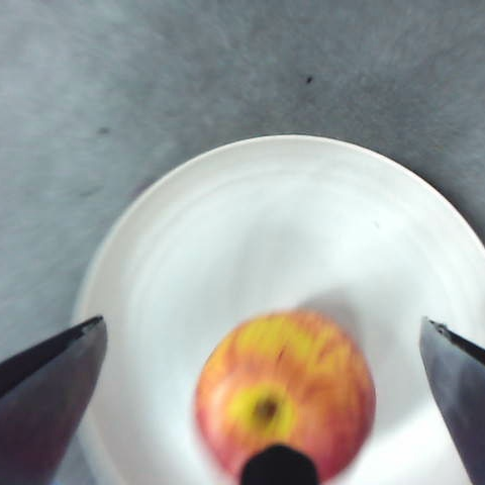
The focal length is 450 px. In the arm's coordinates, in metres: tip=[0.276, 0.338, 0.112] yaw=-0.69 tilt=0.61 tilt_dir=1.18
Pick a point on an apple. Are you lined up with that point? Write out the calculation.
Apple: at (287, 381)
Where the gripper would land, going straight down: (289, 331)
Gap right in the picture ≈ 0.001 m
Gap up in the picture ≈ -0.016 m
Picture right, in the arm's axes = (cos(yaw), sin(yaw)) = (cos(-0.69), sin(-0.69)) = (0.771, -0.637)
Picture up, in the arm's axes = (-sin(yaw), cos(yaw)) = (0.637, 0.771)
Move = gap right × picture right + gap up × picture up = 0.001 × (0.771, -0.637) + (-0.016) × (0.637, 0.771) = (-0.009, -0.013) m
New position = tip + move = (0.276, 0.338) + (-0.009, -0.013) = (0.267, 0.325) m
Distance to move = √((-0.009)² + (-0.013)²) = 0.016 m
Lined up (within 0.02 m)? 0.016 < 0.02, so yes
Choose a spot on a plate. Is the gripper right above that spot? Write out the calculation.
Plate: at (271, 222)
Where the gripper would land, going straight down: (289, 331)
Gap right in the picture ≈ -0.019 m
Gap up in the picture ≈ 0.056 m
Picture right, in the arm's axes = (cos(yaw), sin(yaw)) = (cos(-0.69), sin(-0.69)) = (0.771, -0.637)
Picture up, in the arm's axes = (-sin(yaw), cos(yaw)) = (0.637, 0.771)
Move = gap right × picture right + gap up × picture up = -0.019 × (0.771, -0.637) + 0.056 × (0.637, 0.771) = (0.021, 0.055) m
New position = tip + move = (0.276, 0.338) + (0.021, 0.055) = (0.297, 0.393) m
Distance to move = √(0.021² + 0.055²) = 0.059 m
Lined up (within 0.02 m)? 0.059 ≥ 0.02, so no
